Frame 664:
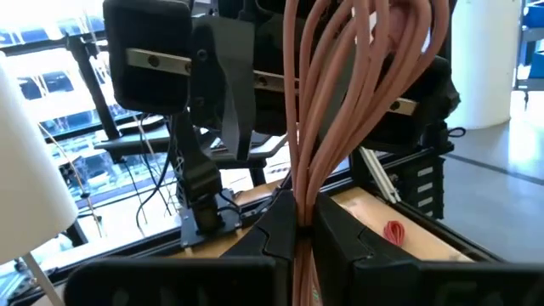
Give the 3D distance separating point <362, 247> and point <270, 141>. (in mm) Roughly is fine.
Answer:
about 840 mm
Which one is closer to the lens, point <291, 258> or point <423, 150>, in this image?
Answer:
point <291, 258>
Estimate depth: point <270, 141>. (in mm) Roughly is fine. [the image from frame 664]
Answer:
about 900 mm
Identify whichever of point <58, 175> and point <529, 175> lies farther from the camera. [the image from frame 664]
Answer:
point <529, 175>
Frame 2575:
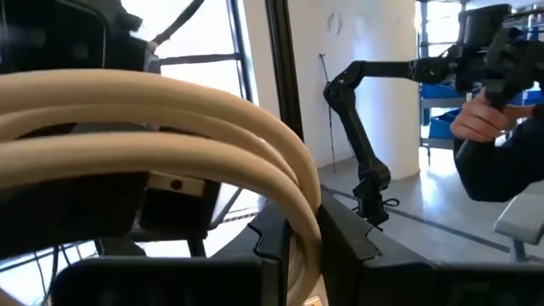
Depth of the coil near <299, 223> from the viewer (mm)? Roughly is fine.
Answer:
about 78 mm
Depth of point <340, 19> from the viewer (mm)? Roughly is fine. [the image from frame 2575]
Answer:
about 3184 mm
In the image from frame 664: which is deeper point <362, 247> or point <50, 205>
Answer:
point <50, 205>
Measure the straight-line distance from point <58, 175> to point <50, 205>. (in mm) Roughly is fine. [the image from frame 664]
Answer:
about 45 mm
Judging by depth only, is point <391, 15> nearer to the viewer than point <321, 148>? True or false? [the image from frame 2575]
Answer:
true
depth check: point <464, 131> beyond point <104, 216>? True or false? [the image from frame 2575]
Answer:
true
